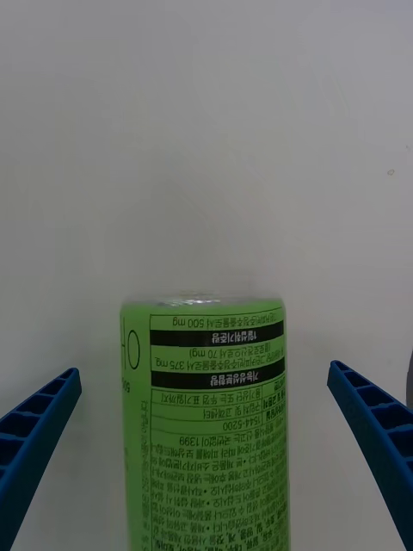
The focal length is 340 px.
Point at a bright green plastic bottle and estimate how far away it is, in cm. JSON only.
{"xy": [206, 431], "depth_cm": 10.2}
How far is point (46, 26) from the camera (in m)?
0.146
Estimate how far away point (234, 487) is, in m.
0.103
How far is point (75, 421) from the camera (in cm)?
14.7
